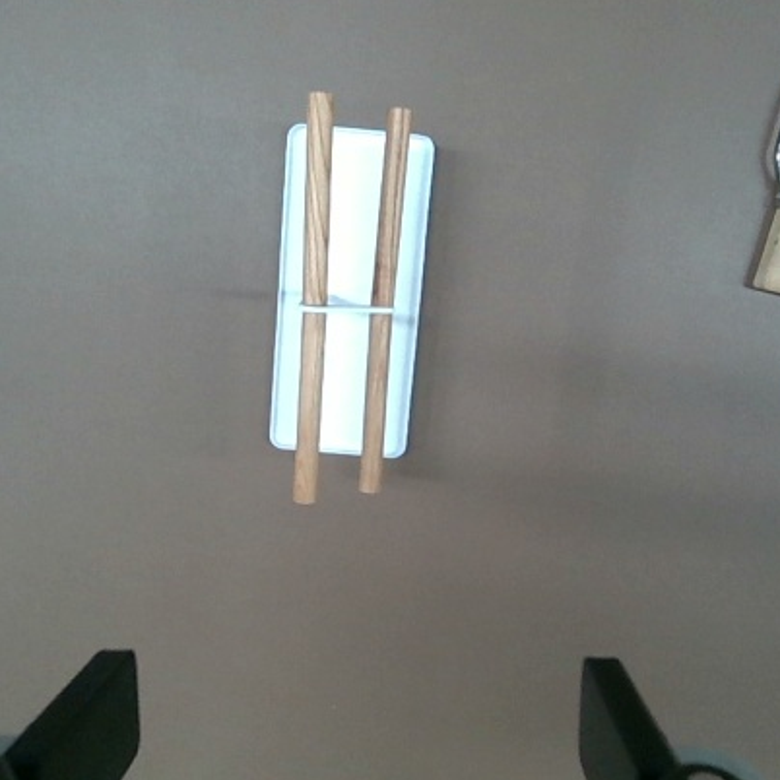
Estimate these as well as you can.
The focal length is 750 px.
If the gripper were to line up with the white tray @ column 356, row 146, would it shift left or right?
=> left
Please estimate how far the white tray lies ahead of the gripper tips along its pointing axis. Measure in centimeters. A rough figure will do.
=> 39
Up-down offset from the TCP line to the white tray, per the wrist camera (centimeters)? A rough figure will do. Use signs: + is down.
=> -22
